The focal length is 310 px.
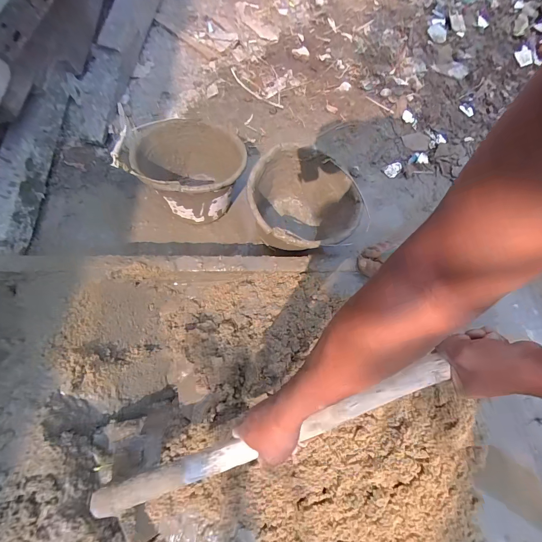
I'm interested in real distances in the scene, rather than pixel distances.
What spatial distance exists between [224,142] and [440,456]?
96.2 cm

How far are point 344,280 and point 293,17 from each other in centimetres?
127.3

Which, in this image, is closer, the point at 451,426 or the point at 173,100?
the point at 451,426

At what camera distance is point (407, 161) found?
1.150m

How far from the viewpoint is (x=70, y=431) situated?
2.119 ft

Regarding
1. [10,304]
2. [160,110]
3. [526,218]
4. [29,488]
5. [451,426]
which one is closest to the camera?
[526,218]

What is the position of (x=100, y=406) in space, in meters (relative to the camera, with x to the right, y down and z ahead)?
(-0.389, 0.308, 0.713)

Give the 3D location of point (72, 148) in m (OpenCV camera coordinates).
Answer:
(-0.674, -0.415, 1.066)

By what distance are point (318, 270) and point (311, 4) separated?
1.346 meters

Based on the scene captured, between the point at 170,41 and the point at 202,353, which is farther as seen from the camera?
the point at 170,41

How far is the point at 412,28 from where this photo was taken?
4.690ft

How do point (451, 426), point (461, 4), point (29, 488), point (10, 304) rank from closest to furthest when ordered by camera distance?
point (29, 488) → point (451, 426) → point (10, 304) → point (461, 4)

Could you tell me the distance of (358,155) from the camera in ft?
3.716

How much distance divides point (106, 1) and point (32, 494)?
173.0cm

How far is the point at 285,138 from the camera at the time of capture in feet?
3.774

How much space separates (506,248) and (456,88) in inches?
58.01

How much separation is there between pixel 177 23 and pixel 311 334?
1356mm

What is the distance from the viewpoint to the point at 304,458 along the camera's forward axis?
0.608m

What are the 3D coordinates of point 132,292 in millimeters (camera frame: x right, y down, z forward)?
(-365, 58, 824)

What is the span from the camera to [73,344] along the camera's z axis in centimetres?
72.5

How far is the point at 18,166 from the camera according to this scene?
92.2 centimetres

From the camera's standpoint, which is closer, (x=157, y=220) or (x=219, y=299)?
(x=219, y=299)

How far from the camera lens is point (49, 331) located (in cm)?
71.6
